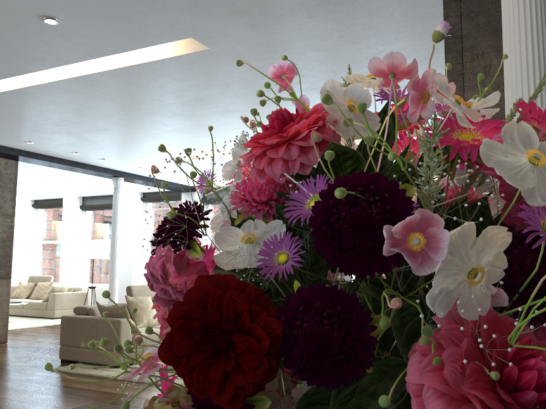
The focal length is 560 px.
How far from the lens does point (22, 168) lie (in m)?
10.3

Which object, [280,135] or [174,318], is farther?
[280,135]

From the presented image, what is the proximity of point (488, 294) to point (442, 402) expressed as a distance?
3.1 inches

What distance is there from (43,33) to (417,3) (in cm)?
277

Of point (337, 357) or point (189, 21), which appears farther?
point (189, 21)

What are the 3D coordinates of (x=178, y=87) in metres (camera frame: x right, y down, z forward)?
(-0.93, -1.16, 5.54)

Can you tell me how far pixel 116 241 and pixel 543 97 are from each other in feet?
31.3

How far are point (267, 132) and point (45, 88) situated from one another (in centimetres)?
571

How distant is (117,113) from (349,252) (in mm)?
6487

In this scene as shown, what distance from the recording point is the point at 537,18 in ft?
6.69

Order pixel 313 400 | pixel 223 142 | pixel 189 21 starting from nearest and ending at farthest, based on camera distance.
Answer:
1. pixel 313 400
2. pixel 189 21
3. pixel 223 142

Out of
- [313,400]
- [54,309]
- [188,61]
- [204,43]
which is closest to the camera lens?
[313,400]

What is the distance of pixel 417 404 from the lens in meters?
0.37

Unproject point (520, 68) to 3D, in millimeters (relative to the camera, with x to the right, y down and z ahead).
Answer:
(894, -491, 2033)

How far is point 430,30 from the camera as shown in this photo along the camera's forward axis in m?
4.18

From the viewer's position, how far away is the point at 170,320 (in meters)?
0.42

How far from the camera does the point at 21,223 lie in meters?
15.4

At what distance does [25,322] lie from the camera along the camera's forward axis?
38.4ft

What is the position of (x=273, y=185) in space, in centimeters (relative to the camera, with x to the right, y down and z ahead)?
(0, -2, 55)

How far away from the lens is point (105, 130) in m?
7.35

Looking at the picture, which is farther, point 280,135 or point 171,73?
point 171,73

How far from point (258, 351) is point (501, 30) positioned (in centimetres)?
337

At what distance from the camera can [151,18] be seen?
398 centimetres
